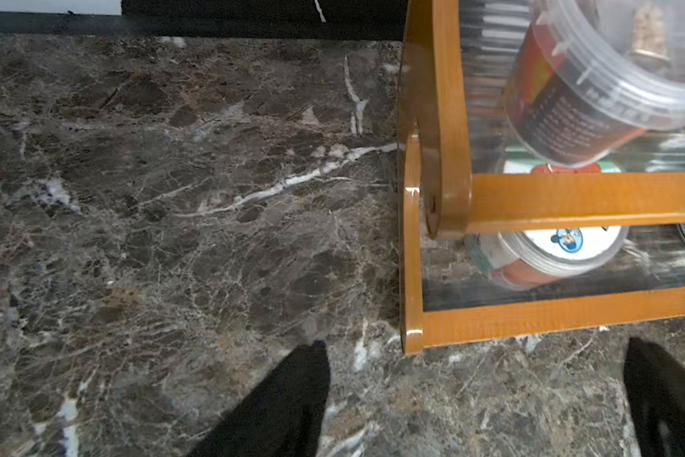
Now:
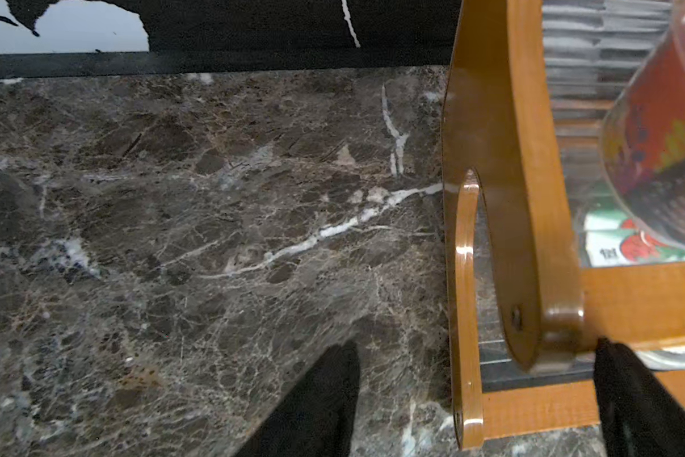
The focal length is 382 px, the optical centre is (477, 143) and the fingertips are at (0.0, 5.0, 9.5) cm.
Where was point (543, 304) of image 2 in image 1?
[443, 192]
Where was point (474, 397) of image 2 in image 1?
[415, 311]
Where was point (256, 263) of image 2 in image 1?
[226, 205]
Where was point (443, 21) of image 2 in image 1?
[401, 1]
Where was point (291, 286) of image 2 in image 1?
[259, 225]
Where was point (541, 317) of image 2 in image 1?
[441, 200]
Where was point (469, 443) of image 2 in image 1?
[411, 348]
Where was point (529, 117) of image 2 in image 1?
[445, 67]
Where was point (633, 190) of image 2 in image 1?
[520, 120]
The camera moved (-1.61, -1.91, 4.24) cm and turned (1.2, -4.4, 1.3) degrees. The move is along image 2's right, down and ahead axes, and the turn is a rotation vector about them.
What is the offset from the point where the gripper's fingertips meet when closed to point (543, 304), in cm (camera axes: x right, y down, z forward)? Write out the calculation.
Match in image 1: (443, 192)
Lens distortion: small
Without the rotation = (443, 192) rotated by (-1.2, 4.4, -1.3) degrees = (474, 200)
Parallax in y = 200 − 304 = -104 px
Pixels from centre = 200 − 143 = 57 px
Depth = (focal length × move down − pixels from centre × move ahead) / parallax = (382 × (-1.91) − 57 × 4.24) / (-104) = (-729.62 − 241.68) / (-104) = -971.3 / (-104) = 9.3 cm
Right of the camera ≈ 1.6 cm
Down from the camera ≈ 3.7 cm
From the fingertips = (right, down, depth) − fingertips = (1.6, 3.7, 9.3) − (0.0, 5.0, 9.5) = (1.6, -1.3, -0.2) cm
Is that point where the fingertips would close? maybe
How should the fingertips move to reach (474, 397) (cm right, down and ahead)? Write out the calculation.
Match in image 1: (415, 311)
Lens distortion: small
Without the rotation = (415, 311) rotated by (-1.2, 4.4, -1.3) degrees = (448, 320)
Parallax in y = 320 − 397 = -77 px
Pixels from centre = 320 − 143 = 177 px
Depth = (focal length × move down − pixels from centre × move ahead) / parallax = (382 × (-1.91) − 177 × 4.24) / (-77) = (-729.62 − 750.48) / (-77) = -1480.1 / (-77) = 19.2 cm
Right of the camera ≈ -0.2 cm
Down from the camera ≈ 12.0 cm
From the fingertips = (right, down, depth) − fingertips = (-0.2, 12.0, 19.2) − (0.0, 5.0, 9.5) = (-0.2, 7.0, 9.7) cm
Is that point where the fingertips would close? no
